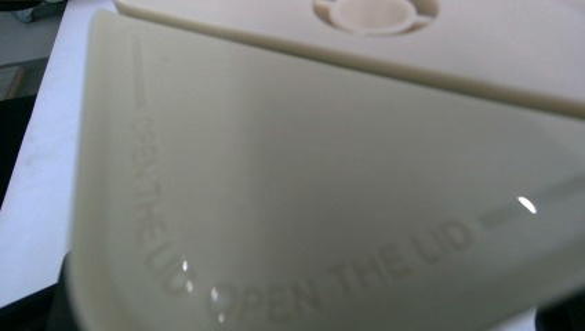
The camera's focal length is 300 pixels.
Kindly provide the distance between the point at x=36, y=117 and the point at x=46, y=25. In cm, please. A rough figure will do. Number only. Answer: 193
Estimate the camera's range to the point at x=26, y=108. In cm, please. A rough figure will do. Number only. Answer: 36
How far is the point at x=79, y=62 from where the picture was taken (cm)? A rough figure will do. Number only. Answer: 26
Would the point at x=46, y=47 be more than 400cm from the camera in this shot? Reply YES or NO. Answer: NO
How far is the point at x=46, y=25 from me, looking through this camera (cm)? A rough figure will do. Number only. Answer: 161
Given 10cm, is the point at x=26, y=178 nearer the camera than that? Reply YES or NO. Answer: NO
